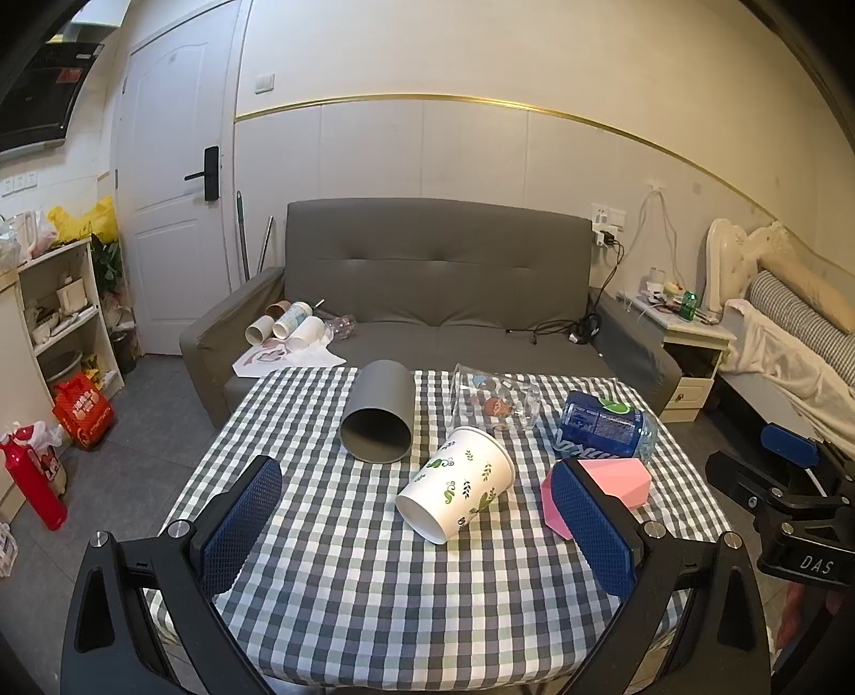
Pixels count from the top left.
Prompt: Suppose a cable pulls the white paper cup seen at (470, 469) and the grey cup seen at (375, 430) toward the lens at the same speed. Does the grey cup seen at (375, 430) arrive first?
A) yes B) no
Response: B

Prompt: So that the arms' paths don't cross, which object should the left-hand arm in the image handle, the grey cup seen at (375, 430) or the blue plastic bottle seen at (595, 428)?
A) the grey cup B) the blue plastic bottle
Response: A

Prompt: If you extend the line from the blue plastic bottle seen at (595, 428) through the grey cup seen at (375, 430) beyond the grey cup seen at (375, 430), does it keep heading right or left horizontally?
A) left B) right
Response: A

